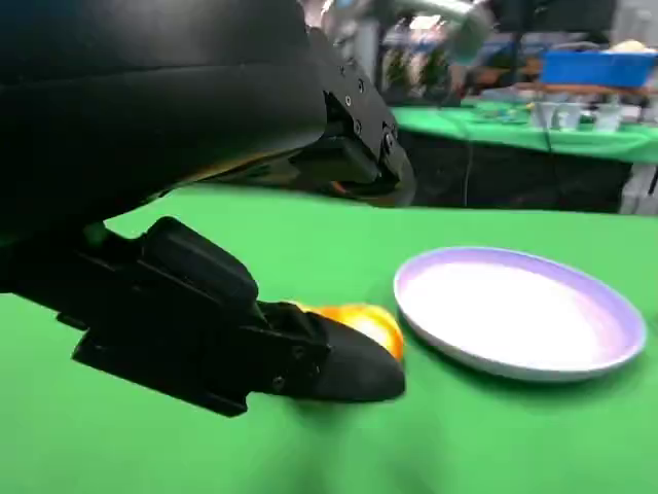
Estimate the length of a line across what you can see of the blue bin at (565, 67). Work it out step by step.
True size ≈ 7.1 cm
Opposite edges: (597, 84), (598, 53)
Size in the image = sqrt((598 - 597)^2 + (84 - 53)^2) = 31 px
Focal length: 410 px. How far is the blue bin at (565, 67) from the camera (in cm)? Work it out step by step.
Distance = focal length * true size / size in the image = 410 * 7.1 / 31 = 93.9 cm
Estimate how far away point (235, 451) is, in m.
0.224
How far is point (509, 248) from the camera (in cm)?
51.0
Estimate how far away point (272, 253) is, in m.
0.459
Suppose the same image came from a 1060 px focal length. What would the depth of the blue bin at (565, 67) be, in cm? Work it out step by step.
Distance = focal length * true size / size in the image = 1060 * 7.1 / 31 = 242.8 cm
